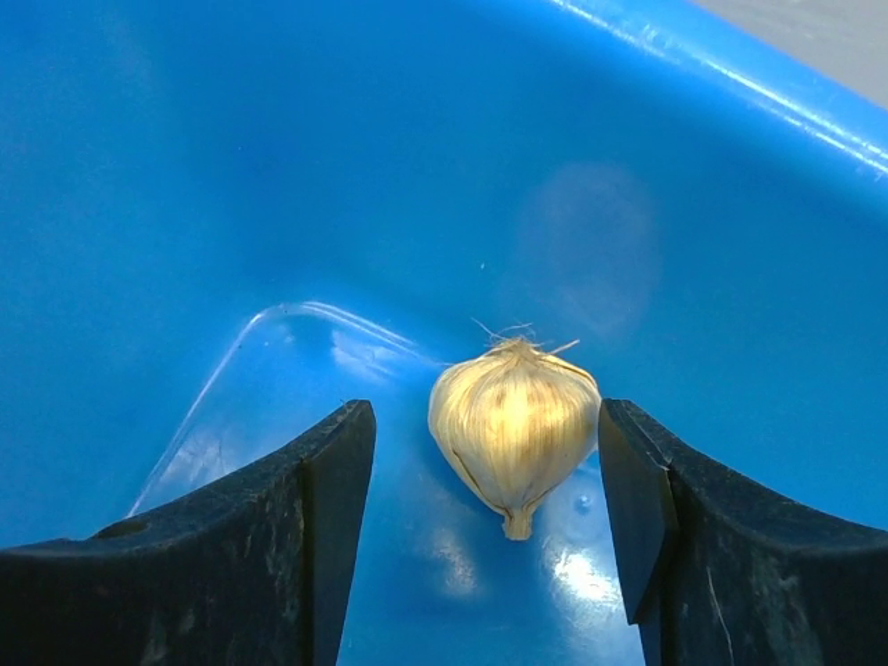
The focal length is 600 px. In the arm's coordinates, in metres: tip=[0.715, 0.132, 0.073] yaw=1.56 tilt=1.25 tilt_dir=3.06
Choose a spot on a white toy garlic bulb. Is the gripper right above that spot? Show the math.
White toy garlic bulb: at (512, 398)
Where the gripper would land: (487, 411)
Offset right in the picture ≈ 0.005 m
Offset up in the picture ≈ 0.001 m
Picture right, in the arm's axes = (cos(yaw), sin(yaw)) = (cos(1.56), sin(1.56)) = (0.011, 1.000)
Picture up, in the arm's axes = (-sin(yaw), cos(yaw)) = (-1.000, 0.011)
Move = offset right · picture right + offset up · picture up = 0.005 · (0.011, 1.000) + 0.001 · (-1.000, 0.011) = (-0.001, 0.005) m
Target = tip + move = (0.715, 0.132) + (-0.001, 0.005) = (0.714, 0.137) m
Distance to move = √((-0.001)² + 0.005²) = 0.005 m
Lined up (within 0.02 m)? 0.005 < 0.02, so yes
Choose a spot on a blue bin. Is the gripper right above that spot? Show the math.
Blue bin: at (254, 188)
Where the gripper would land: (487, 411)
Offset right in the picture ≈ -0.060 m
Offset up in the picture ≈ 0.051 m
Picture right, in the arm's axes = (cos(yaw), sin(yaw)) = (cos(1.56), sin(1.56)) = (0.011, 1.000)
Picture up, in the arm's axes = (-sin(yaw), cos(yaw)) = (-1.000, 0.011)
Move = offset right · picture right + offset up · picture up = -0.060 · (0.011, 1.000) + 0.051 · (-1.000, 0.011) = (-0.052, -0.059) m
Target = tip + move = (0.715, 0.132) + (-0.052, -0.059) = (0.663, 0.073) m
Distance to move = √((-0.052)² + (-0.059)²) = 0.079 m
Lined up (within 0.02 m)? 0.079 ≥ 0.02, so no
